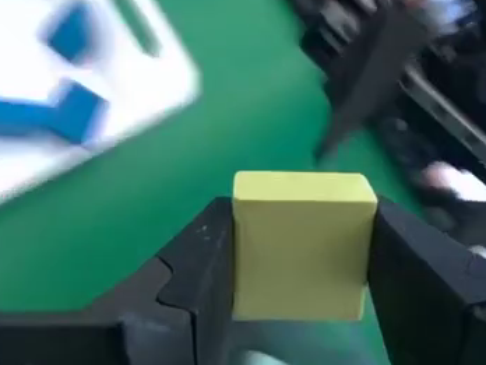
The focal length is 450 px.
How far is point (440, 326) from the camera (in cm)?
6.7
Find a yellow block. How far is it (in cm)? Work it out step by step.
Pixel: (302, 211)
Opposite edges: (305, 174), (305, 319)
Apparent span = 319 - 174 = 145 px
True span ≈ 3.2 cm
Depth = focal length · true span / apparent span = 450 · 3.2 / 145 = 9.9 cm
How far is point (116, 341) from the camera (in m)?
0.037
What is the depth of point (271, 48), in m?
0.509
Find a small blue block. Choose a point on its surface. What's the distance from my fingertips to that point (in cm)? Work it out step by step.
Where the fingertips would meet: at (294, 225), depth ≈ 11.0 cm
Small blue block: at (78, 108), depth ≈ 28.7 cm
Ahead = object depth - fingertip depth = 28.7 - 11.0 = 17.7 cm
Right of the fingertips ≈ -12.0 cm
Down from the fingertips ≈ -4.3 cm
Straight-line distance = √(ahead² + right² + down²) = √(17.7² + (-12.0)² + (-4.3)²) = 21.8 cm
